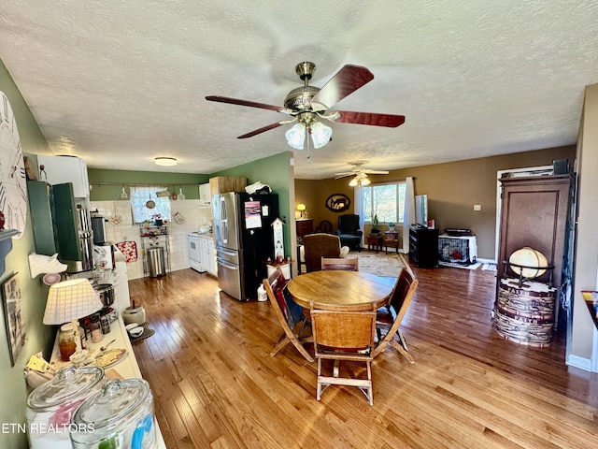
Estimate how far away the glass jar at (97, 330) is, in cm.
186.0
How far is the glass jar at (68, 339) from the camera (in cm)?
150.5
